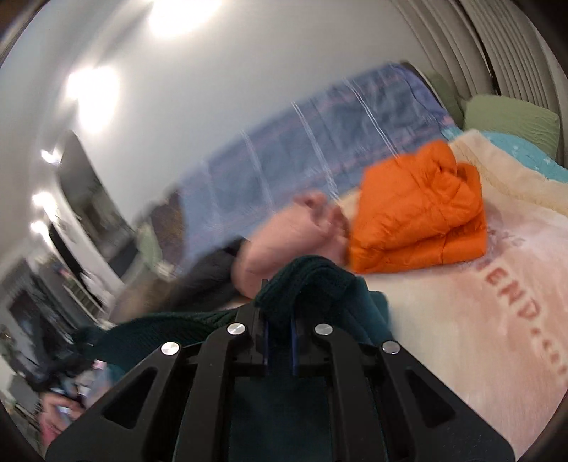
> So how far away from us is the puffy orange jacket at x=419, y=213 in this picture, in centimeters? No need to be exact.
24
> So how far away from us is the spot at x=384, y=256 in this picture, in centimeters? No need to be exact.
28
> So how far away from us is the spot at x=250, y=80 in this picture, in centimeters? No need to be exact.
103
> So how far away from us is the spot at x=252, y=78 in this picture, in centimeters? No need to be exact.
102
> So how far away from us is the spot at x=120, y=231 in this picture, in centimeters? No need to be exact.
318
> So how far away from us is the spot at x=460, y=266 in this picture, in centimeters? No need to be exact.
21
